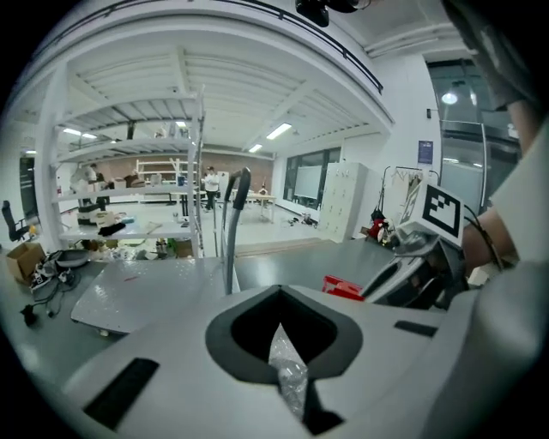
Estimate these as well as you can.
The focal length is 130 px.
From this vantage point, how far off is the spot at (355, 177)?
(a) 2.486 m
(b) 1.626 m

(a) 2.486 m

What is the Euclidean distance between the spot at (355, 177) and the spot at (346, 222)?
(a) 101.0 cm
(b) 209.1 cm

(a) 101.0 cm

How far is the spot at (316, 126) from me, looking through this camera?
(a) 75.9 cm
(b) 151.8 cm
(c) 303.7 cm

(c) 303.7 cm

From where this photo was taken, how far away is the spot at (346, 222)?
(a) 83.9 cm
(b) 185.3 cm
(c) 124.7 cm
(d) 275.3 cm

(d) 275.3 cm

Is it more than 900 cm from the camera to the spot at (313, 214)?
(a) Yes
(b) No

(b) No

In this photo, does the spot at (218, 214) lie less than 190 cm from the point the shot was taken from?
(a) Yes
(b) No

(b) No

